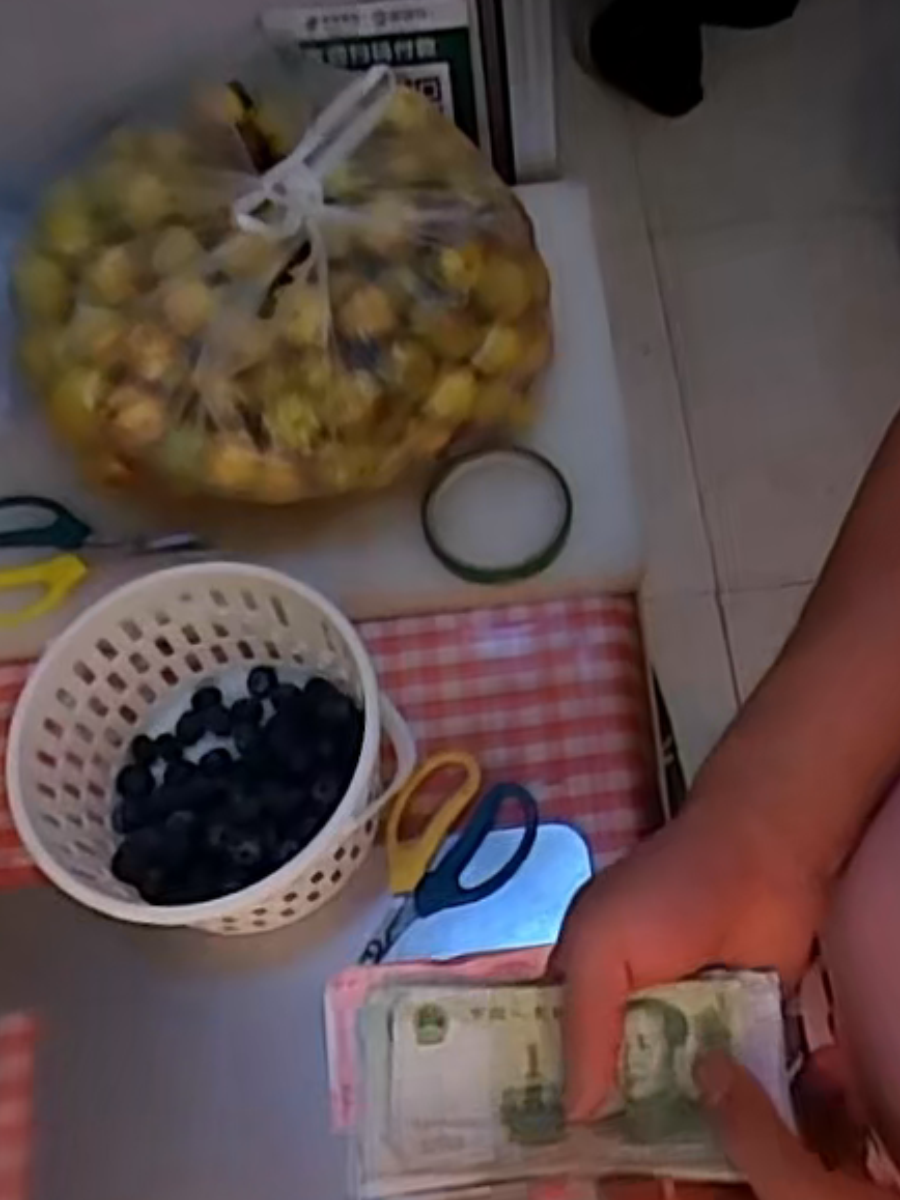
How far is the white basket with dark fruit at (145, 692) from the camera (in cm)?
65.3
